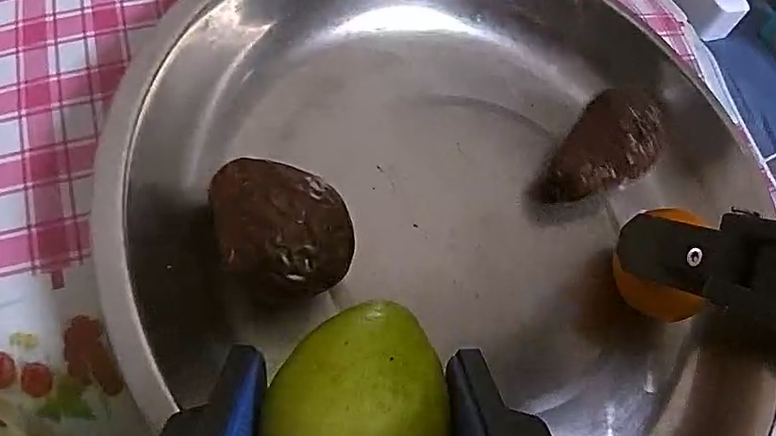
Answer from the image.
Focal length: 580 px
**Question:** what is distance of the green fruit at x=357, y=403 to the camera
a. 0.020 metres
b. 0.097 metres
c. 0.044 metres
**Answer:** b. 0.097 metres

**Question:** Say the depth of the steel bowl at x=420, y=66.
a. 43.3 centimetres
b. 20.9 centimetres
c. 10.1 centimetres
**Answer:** b. 20.9 centimetres

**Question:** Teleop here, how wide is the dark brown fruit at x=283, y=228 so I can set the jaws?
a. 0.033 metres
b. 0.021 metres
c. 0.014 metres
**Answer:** a. 0.033 metres

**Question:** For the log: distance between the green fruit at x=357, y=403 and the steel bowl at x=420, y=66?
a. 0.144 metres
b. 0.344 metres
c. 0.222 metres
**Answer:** a. 0.144 metres

